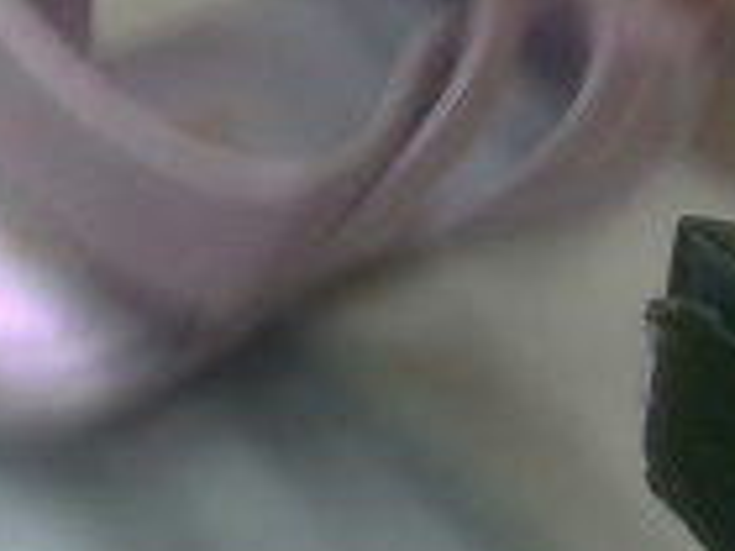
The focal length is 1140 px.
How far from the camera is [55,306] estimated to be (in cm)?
15.9

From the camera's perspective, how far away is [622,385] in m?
0.203

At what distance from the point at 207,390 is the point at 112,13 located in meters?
0.079

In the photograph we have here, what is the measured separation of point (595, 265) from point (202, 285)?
0.093 metres

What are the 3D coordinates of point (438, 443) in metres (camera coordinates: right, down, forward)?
(0.010, 0.026, 0.183)

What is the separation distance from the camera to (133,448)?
0.565ft

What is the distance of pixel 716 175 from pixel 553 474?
8.8 centimetres

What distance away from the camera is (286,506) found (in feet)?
0.577

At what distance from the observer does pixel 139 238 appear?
0.469 ft

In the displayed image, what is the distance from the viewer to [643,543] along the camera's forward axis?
0.185m

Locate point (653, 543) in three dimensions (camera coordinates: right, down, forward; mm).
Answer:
(42, 40, 186)

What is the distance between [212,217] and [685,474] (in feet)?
0.206

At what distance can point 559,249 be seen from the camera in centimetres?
21.7

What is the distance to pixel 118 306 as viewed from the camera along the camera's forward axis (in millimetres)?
159

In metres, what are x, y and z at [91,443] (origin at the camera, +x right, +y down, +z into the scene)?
(-0.042, 0.026, 0.170)

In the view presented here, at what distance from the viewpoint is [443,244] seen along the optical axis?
208 mm

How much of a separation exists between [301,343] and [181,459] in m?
0.029

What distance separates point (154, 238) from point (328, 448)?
5.6 centimetres
